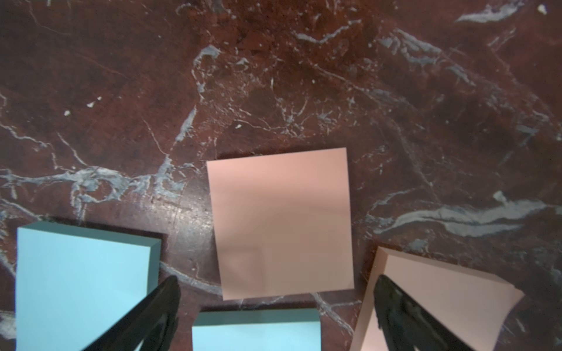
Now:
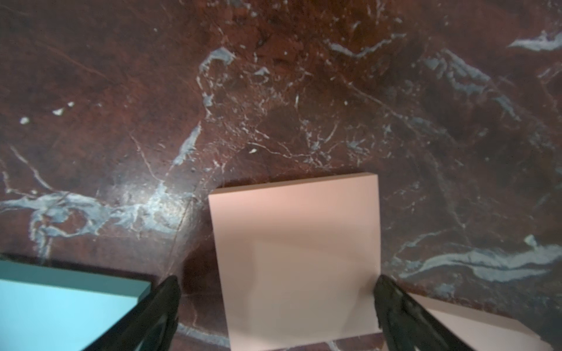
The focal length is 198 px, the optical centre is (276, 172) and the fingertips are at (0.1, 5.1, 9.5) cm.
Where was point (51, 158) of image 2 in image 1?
[86, 140]
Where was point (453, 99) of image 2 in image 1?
[409, 71]
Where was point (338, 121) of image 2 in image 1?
[308, 97]
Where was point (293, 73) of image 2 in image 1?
[267, 60]
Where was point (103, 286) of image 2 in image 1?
[125, 241]
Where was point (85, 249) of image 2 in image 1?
[111, 213]
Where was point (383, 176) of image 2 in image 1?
[351, 143]
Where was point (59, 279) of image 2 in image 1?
[92, 234]
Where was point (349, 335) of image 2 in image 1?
[330, 289]
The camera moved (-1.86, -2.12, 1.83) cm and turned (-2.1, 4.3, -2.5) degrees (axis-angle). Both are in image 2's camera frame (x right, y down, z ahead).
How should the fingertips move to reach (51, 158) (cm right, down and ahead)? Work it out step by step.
Same point in image 1: (86, 140)
Lens distortion: small
With the camera's turn undone = (86, 140) rotated by (2.1, -4.3, 2.5) degrees = (55, 120)
Disparity in y = 120 - 158 = -38 px
Pixels from centre = 120 - 172 = -52 px
Depth = (focal length * move down - pixels from centre * move ahead) / disparity = (198 * (-2.12) - (-52) * 1.83) / (-38) = (-419.76 - (-95.16)) / (-38) = -324.6 / (-38) = 8.5 cm
Right of the camera = (x - centre x) * depth / focal length = (51 - 276) * 8.5 / 198 = -9.7 cm
Down from the camera = (y - centre y) * depth / focal length = (158 - 172) * 8.5 / 198 = -0.6 cm
From the fingertips = (right, down, depth) - fingertips = (-9.7, -0.6, 8.5) - (0.1, 5.1, 9.5) = (-9.8, -5.7, -1.0) cm
If I closed now, would that point be between the fingertips? no
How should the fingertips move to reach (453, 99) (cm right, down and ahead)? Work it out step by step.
Same point in image 1: (409, 71)
Lens distortion: small
With the camera's turn undone = (409, 71) rotated by (2.1, -4.3, 2.5) degrees = (395, 72)
Disparity in x = 395 - 453 = -58 px
Pixels from centre = 395 - 276 = 119 px
Depth = (focal length * move right - pixels from centre * move ahead) / disparity = (198 * (-1.86) - 119 * 1.83) / (-58) = (-368.28 - 217.77) / (-58) = -586.05 / (-58) = 10.1 cm
Right of the camera ≈ 9.1 cm
Down from the camera ≈ -3.5 cm
From the fingertips = (right, down, depth) - fingertips = (9.1, -3.5, 10.1) - (0.1, 5.1, 9.5) = (9.0, -8.6, 0.6) cm
If I closed now, would that point be between the fingertips? no
